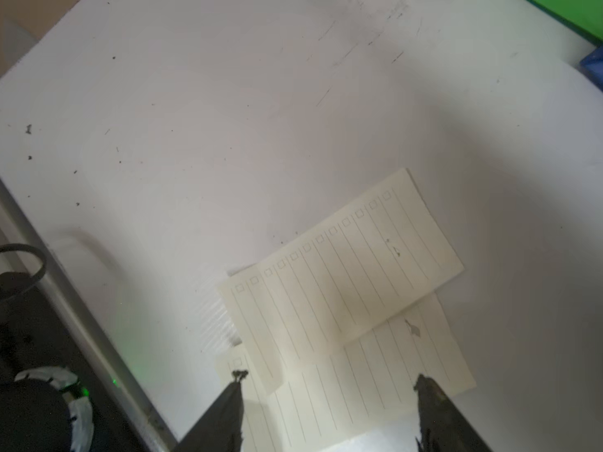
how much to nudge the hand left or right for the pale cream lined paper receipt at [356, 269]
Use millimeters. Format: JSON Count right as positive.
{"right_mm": 18}

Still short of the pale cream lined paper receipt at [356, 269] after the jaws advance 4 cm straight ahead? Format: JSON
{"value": true}

